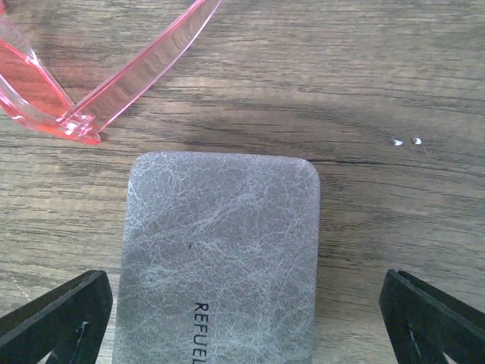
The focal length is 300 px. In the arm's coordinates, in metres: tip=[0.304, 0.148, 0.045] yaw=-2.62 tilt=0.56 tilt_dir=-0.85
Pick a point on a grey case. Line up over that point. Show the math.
Grey case: pixel (217, 282)
Spot straight below the gripper: (245, 288)
Gap right in the image ≈ -0.008 m
Gap up in the image ≈ 0.002 m
Image right, in the arm's axes = (cos(yaw), sin(yaw)) = (cos(-2.62), sin(-2.62)) = (-0.867, -0.498)
Image up, in the arm's axes = (-sin(yaw), cos(yaw)) = (0.498, -0.867)
Move = gap right × image right + gap up × image up = -0.008 × (-0.867, -0.498) + 0.002 × (0.498, -0.867) = (0.008, 0.002) m
Target = tip + move = (0.304, 0.148) + (0.008, 0.002) = (0.312, 0.150) m
Distance to move = √(0.008² + 0.002²) = 0.008 m
Lined up before moving (within 0.02 m)? 0.008 < 0.02, so yes
